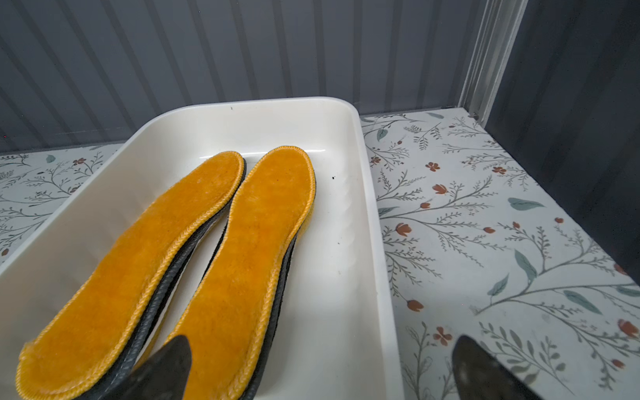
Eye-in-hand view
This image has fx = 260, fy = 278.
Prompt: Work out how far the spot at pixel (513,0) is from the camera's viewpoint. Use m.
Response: 0.329 m

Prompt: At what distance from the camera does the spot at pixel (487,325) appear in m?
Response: 0.194 m

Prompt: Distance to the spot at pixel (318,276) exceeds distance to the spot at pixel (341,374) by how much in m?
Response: 0.053 m

